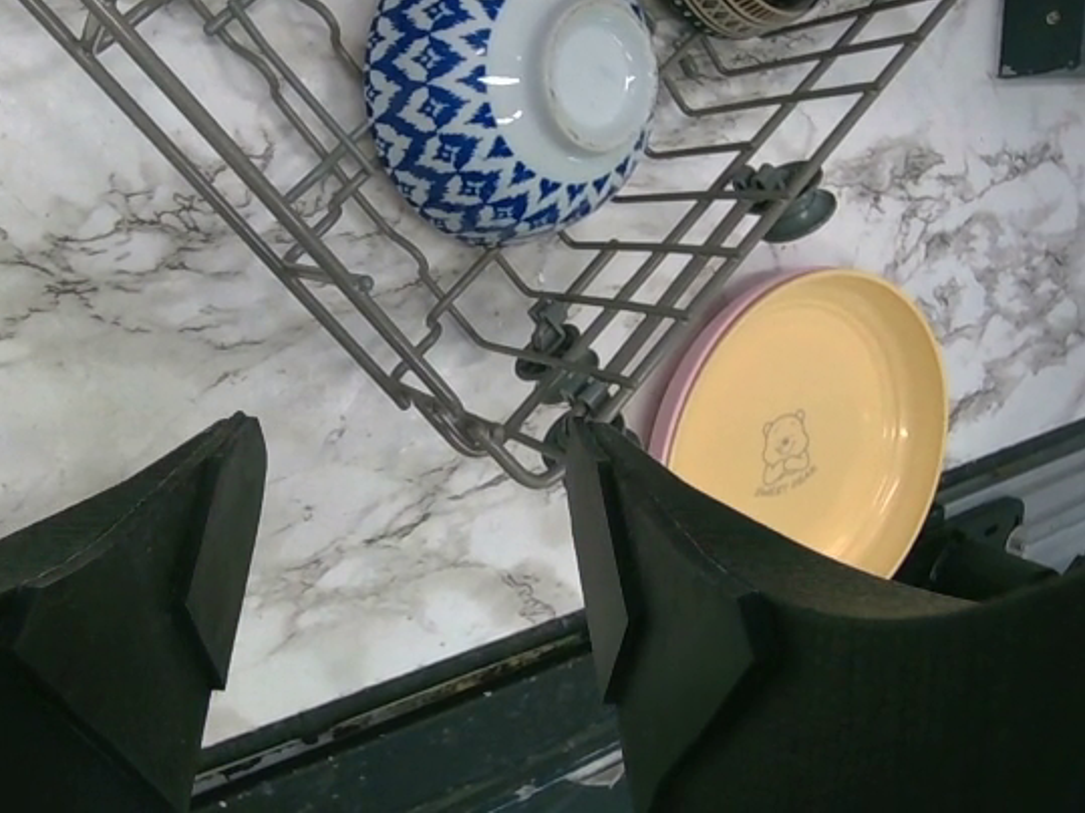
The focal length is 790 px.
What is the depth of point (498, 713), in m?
0.374
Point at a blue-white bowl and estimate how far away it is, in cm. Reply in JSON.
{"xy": [512, 69], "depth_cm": 24.7}
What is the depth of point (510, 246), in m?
0.332
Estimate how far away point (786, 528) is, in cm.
43.3
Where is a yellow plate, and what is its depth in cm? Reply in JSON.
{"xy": [812, 425], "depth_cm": 42.6}
